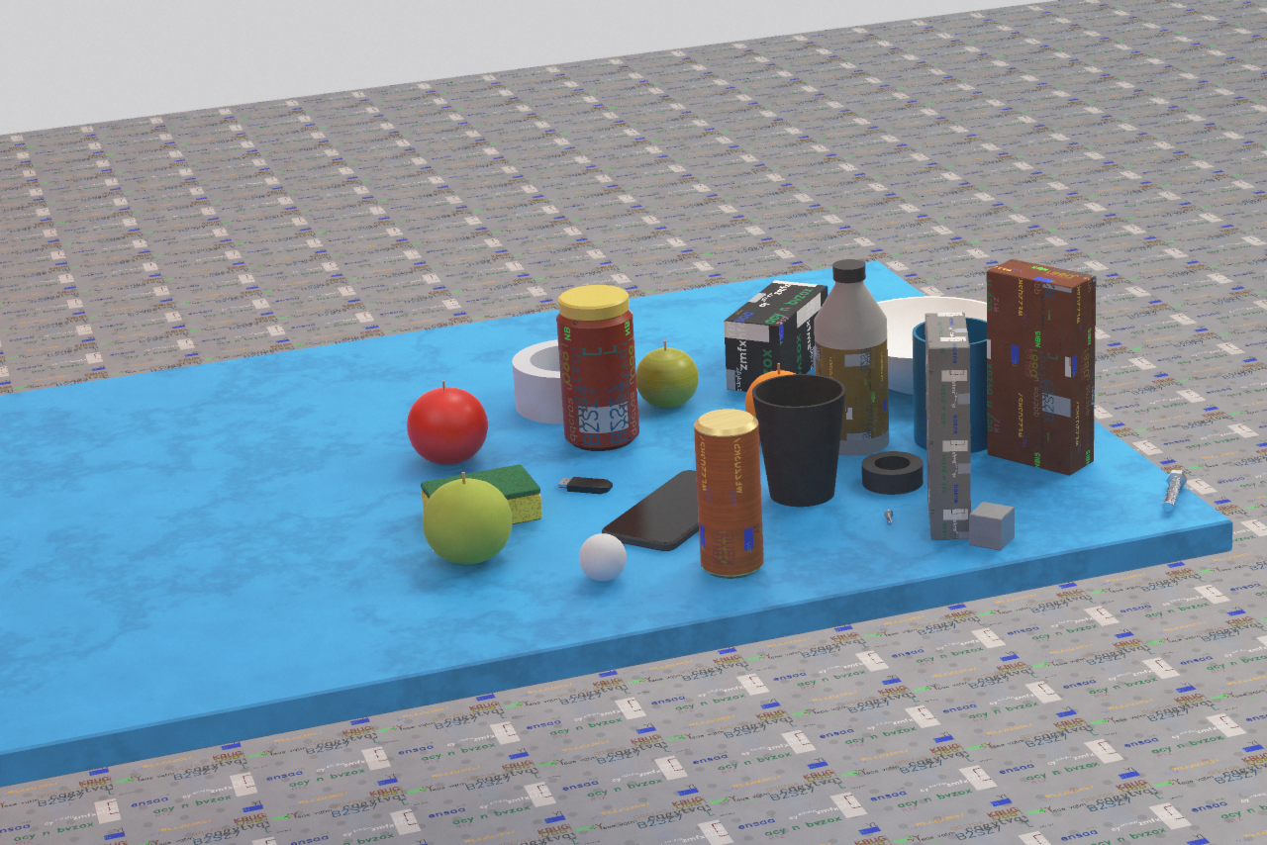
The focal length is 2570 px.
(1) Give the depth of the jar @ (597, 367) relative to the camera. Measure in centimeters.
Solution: 237 cm
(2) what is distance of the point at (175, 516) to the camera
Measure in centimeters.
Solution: 232 cm
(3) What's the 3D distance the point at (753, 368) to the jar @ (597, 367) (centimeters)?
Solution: 21 cm
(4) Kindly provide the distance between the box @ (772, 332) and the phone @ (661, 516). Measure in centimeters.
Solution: 32 cm
